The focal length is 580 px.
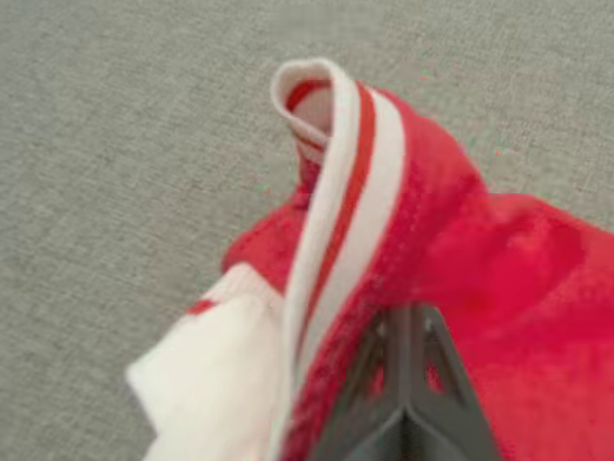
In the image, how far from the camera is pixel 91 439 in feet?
0.365

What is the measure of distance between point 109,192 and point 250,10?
0.312 ft

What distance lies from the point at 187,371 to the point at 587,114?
14.1 centimetres

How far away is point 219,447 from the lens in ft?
0.266

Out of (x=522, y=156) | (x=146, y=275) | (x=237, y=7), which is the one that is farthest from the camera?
(x=237, y=7)

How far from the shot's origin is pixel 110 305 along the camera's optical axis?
5.14 inches

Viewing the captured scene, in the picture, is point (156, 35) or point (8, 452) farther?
point (156, 35)

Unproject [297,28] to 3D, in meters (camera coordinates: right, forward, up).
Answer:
(-0.002, 0.204, 0.068)

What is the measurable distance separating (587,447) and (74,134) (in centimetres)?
14.9

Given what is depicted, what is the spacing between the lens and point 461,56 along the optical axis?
7.54 inches

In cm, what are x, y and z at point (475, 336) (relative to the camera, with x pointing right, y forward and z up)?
(3.3, 10.9, -2.1)

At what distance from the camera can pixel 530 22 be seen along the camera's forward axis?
0.207 m

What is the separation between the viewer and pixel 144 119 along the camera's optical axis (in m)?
0.173

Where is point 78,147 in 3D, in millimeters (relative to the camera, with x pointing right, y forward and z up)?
(-60, 166, 22)

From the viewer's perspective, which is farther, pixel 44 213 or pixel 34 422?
pixel 44 213

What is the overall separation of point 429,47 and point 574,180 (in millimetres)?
73

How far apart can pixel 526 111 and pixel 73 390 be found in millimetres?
139

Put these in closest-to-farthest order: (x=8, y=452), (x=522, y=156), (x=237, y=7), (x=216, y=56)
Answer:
(x=8, y=452)
(x=522, y=156)
(x=216, y=56)
(x=237, y=7)

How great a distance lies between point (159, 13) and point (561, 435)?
18.7 centimetres

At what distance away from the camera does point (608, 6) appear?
0.221 metres

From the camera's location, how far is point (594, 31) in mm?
204

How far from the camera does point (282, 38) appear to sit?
0.656 ft
